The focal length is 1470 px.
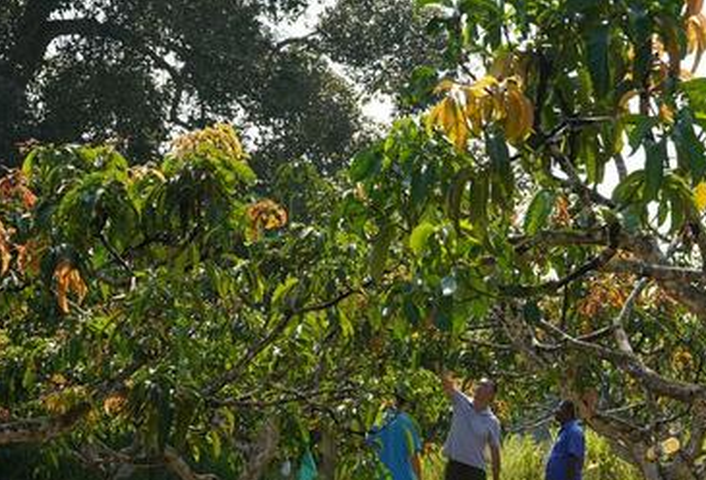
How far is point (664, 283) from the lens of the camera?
556 centimetres

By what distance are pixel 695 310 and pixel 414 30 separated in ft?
81.6

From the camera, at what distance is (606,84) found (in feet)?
15.4

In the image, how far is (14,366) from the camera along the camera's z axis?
9.93 m

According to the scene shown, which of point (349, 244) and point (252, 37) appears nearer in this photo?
point (349, 244)

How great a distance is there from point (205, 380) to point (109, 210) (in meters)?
2.73

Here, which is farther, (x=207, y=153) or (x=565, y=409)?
(x=565, y=409)

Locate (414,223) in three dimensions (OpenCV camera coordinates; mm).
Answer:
(213, -57, 5040)

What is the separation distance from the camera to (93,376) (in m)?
8.83

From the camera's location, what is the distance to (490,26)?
208 inches

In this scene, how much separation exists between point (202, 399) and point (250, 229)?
0.88 metres

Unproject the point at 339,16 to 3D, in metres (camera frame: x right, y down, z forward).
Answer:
(-0.29, -4.76, 31.25)

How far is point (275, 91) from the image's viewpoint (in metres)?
27.3

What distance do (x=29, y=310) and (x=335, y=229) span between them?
3283 mm

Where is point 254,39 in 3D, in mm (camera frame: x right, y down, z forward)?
(-1863, -3785, 27805)

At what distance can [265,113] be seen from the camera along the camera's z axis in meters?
27.3

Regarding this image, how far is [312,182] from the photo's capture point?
34.3 feet

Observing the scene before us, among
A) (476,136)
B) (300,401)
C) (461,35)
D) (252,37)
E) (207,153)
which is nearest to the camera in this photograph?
(476,136)

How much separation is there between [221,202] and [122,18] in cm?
2168

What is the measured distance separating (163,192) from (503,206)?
2.69 m

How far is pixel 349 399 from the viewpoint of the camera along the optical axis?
32.7ft

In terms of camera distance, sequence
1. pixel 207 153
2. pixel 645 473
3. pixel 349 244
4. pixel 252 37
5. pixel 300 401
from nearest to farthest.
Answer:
pixel 207 153 < pixel 349 244 < pixel 300 401 < pixel 645 473 < pixel 252 37
